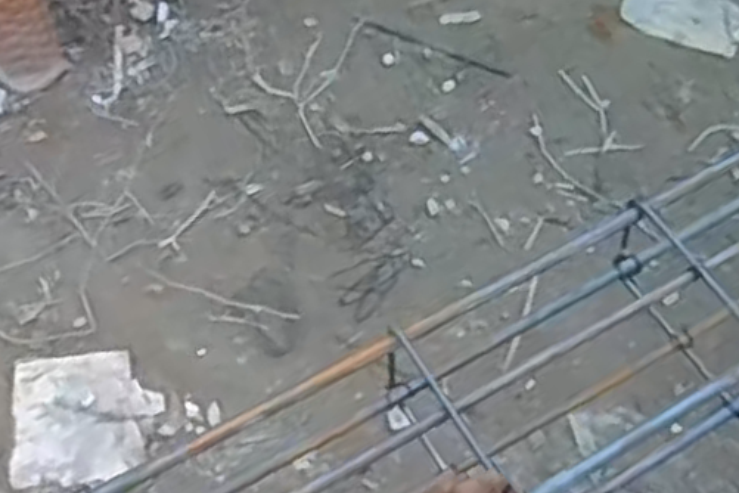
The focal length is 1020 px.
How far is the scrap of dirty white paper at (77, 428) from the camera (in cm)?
87.0
